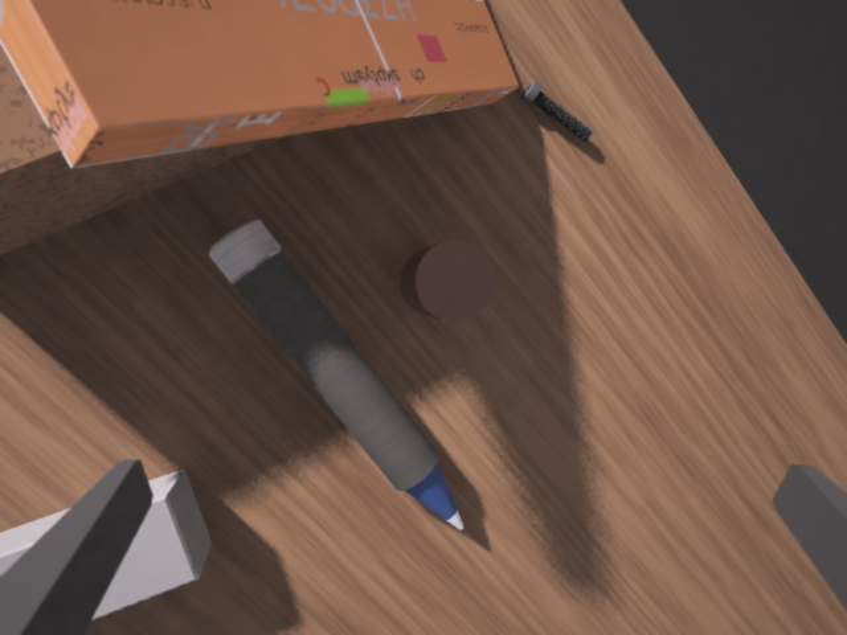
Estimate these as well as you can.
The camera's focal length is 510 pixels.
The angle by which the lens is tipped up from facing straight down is 13°.
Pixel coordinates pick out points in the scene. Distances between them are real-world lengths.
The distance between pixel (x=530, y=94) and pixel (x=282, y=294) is 11 centimeters.
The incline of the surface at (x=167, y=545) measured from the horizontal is 0°.
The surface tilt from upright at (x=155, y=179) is 0°.
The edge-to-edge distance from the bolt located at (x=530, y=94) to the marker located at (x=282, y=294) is 10 centimeters.
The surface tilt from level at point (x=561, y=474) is 0°.
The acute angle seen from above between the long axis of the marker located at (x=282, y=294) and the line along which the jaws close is 53°.
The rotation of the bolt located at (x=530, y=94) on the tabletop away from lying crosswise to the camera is 31°.
